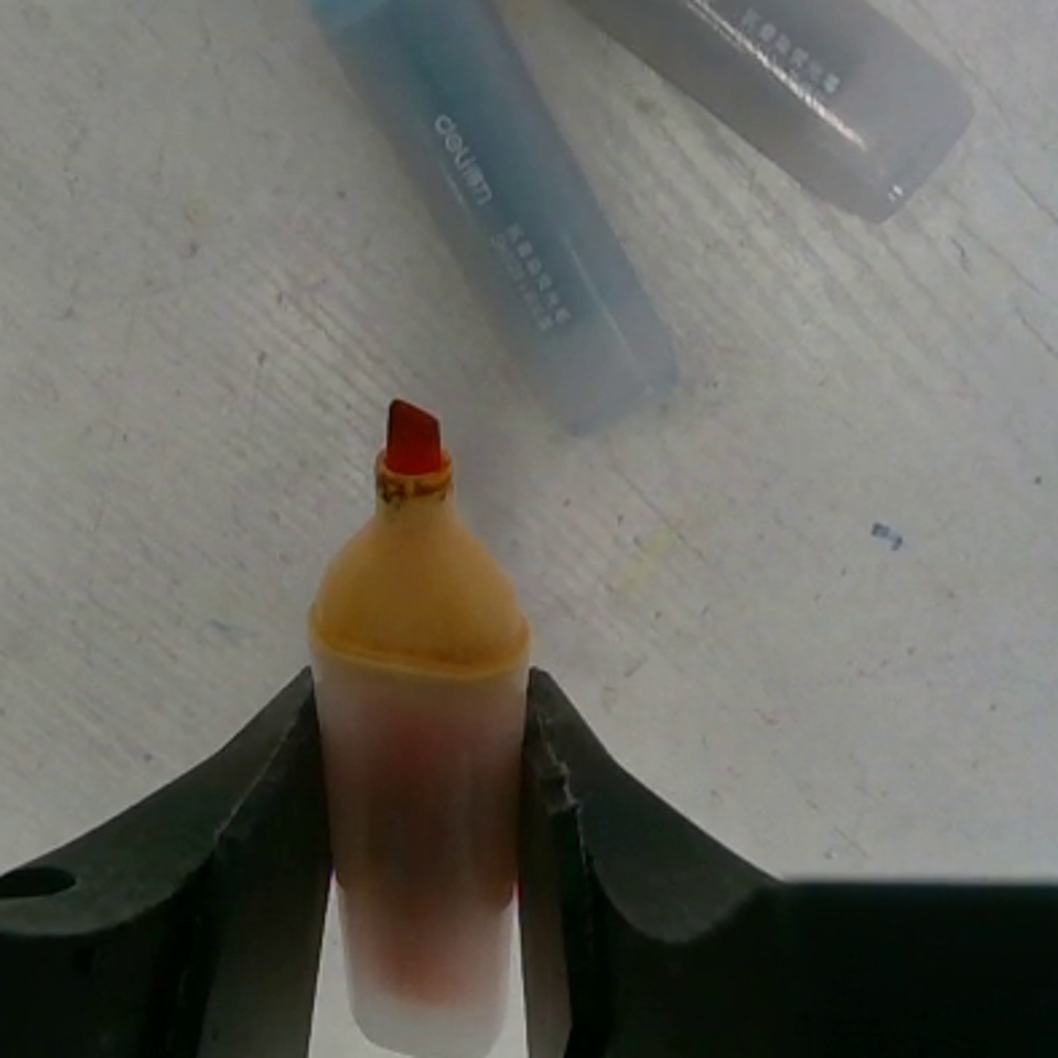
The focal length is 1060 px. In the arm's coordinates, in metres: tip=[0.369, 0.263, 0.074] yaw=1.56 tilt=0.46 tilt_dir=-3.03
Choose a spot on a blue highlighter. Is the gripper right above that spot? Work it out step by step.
Blue highlighter: pixel (404, 9)
Going straight down, the gripper lands at: (428, 691)
Gap right in the picture: about -0.007 m
Gap up in the picture: about 0.089 m
Picture right, in the arm's axes = (cos(yaw), sin(yaw)) = (cos(1.56), sin(1.56)) = (0.011, 1.000)
Picture up, in the arm's axes = (-sin(yaw), cos(yaw)) = (-1.000, 0.011)
Move = gap right * picture right + gap up * picture up = -0.007 * (0.011, 1.000) + 0.089 * (-1.000, 0.011) = (-0.089, -0.006) m
Goal = tip + move = (0.369, 0.263) + (-0.089, -0.006) = (0.280, 0.257) m
Length of the move = sqrt((-0.089)^2 + (-0.006)^2) = 0.089 m
Lined up (within 0.02 m)? 0.089 >= 0.02, so no
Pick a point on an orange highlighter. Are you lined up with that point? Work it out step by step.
Orange highlighter: pixel (422, 640)
Going straight down, the gripper lands at: (428, 691)
Gap right in the picture: about 0.003 m
Gap up in the picture: about 0.022 m
Picture right, in the arm's axes = (cos(yaw), sin(yaw)) = (cos(1.56), sin(1.56)) = (0.011, 1.000)
Picture up, in the arm's axes = (-sin(yaw), cos(yaw)) = (-1.000, 0.011)
Move = gap right * picture right + gap up * picture up = 0.003 * (0.011, 1.000) + 0.022 * (-1.000, 0.011) = (-0.022, 0.003) m
Goal = tip + move = (0.369, 0.263) + (-0.022, 0.003) = (0.347, 0.266) m
Length of the move = sqrt((-0.022)^2 + 0.003^2) = 0.022 m
Lined up (within 0.02 m)? 0.022 >= 0.02, so no
